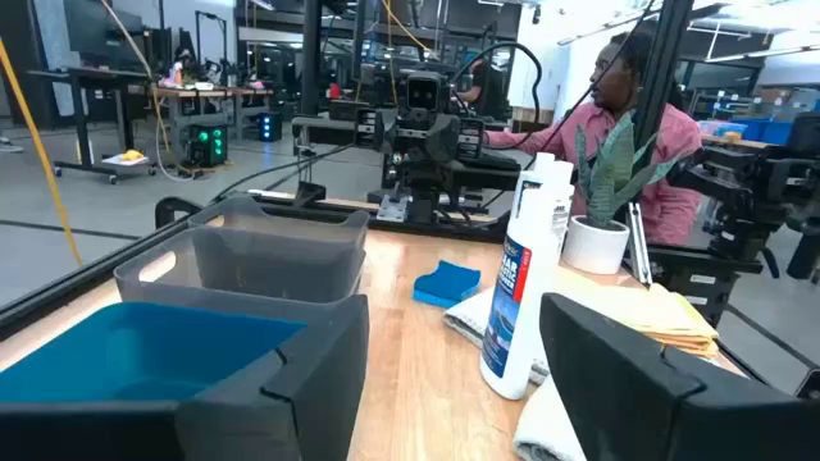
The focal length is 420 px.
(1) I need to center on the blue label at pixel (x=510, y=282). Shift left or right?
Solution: Confirmed: right.
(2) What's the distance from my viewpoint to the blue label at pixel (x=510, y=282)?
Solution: 34.6cm, roughly.
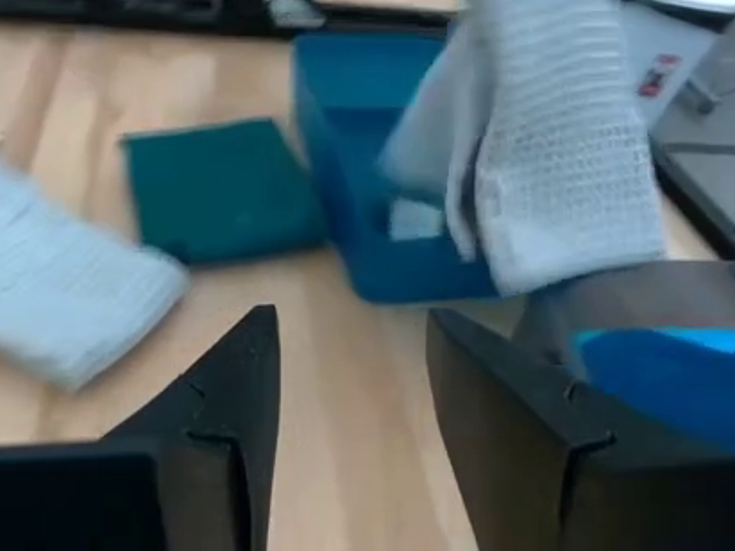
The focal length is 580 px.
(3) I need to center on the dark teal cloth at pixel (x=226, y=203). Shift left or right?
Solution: Confirmed: left.
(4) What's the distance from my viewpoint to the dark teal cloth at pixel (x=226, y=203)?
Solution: 39.7cm, roughly.
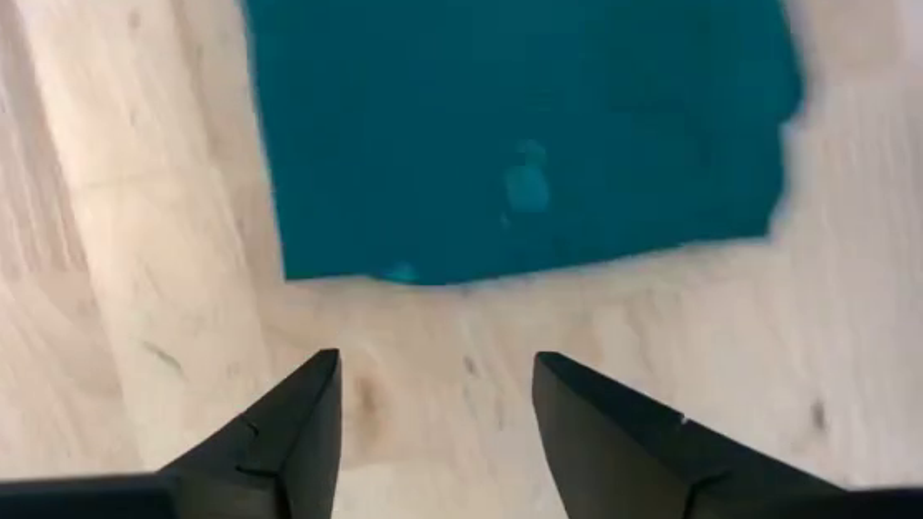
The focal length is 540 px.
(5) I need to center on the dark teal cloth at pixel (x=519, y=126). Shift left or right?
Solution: Confirmed: right.
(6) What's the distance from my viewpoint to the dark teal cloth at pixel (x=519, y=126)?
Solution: 14.9cm, roughly.
